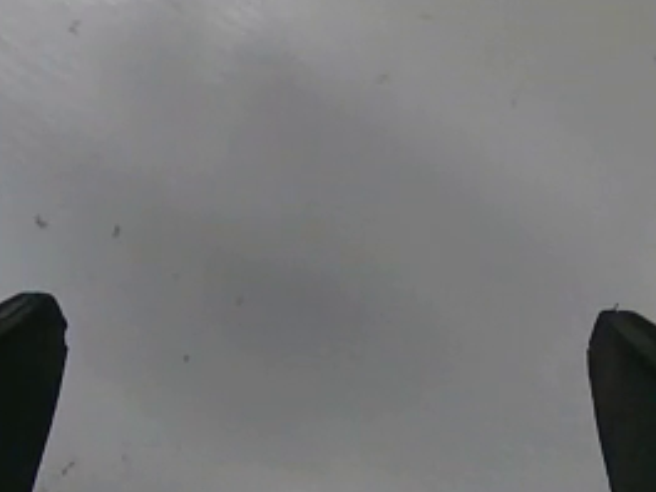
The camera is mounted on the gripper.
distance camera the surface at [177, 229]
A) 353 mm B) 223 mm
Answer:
A) 353 mm
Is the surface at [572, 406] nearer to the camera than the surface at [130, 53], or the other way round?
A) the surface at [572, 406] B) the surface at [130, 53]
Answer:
B) the surface at [130, 53]
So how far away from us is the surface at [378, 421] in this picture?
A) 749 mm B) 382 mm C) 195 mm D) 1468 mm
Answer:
B) 382 mm
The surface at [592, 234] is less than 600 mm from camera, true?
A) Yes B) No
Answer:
A) Yes
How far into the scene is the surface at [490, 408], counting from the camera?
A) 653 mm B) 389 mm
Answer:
B) 389 mm
